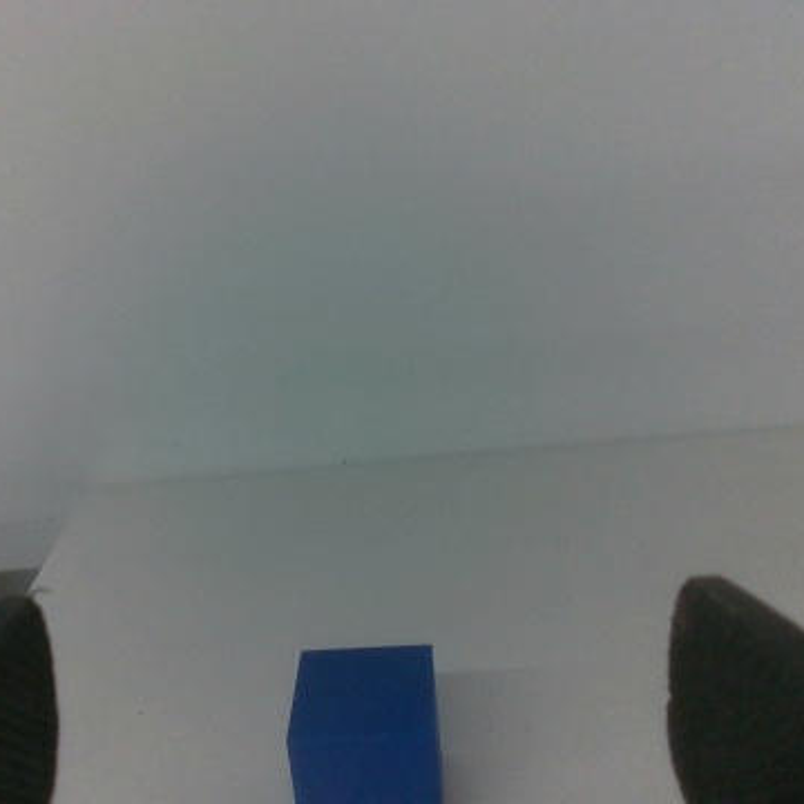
Prompt: What movement along the gripper's own three axes takes its tips to the blue cube? Write numbers in words.
Response: right by nine millimetres; down by one hundred fifty-nine millimetres; forward by one hundred seventy-four millimetres

